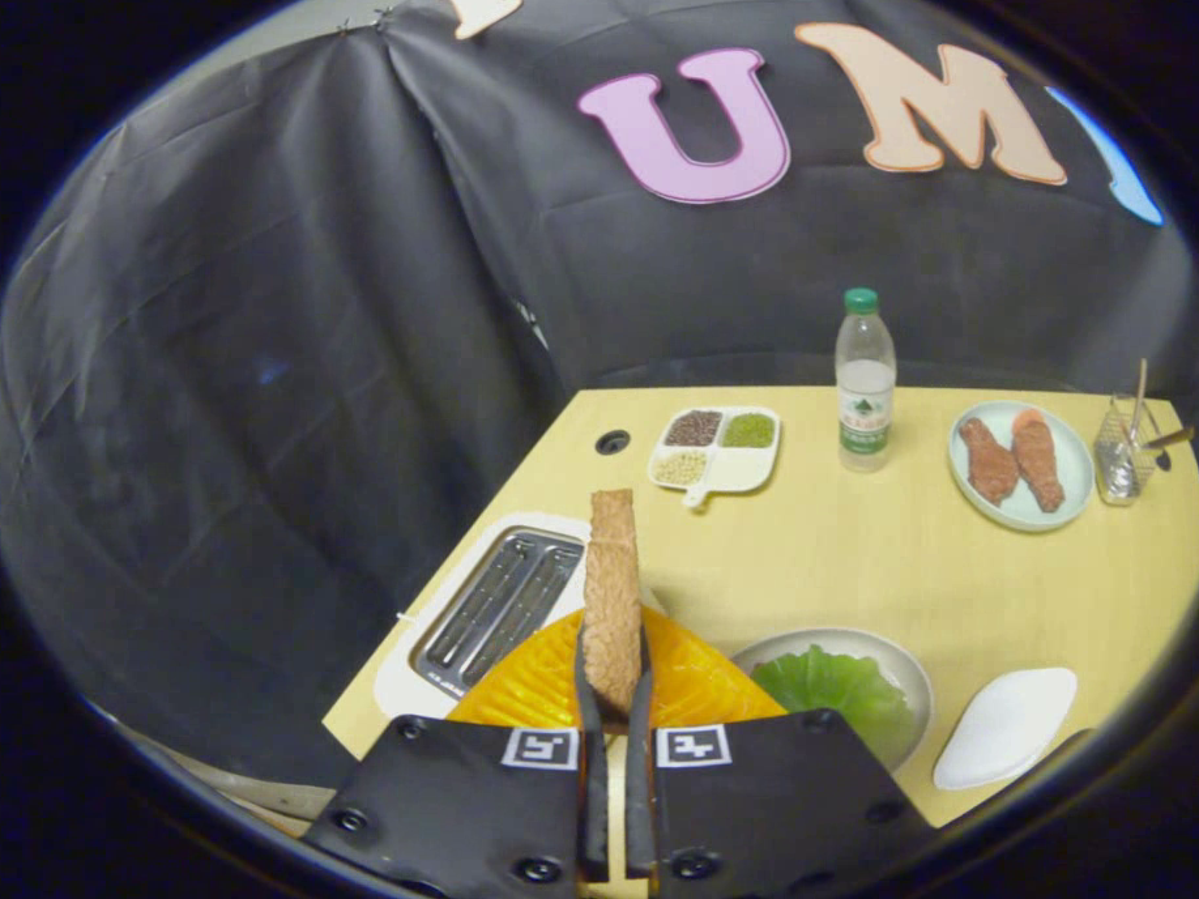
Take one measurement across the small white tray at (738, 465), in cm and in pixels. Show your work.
Physical size ≈ 15.9 cm
Edges: (649, 457), (776, 457)
Size in the image = 776 - 649 = 127 px
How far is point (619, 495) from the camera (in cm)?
13.6
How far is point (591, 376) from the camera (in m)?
0.83
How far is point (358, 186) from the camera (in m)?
0.48
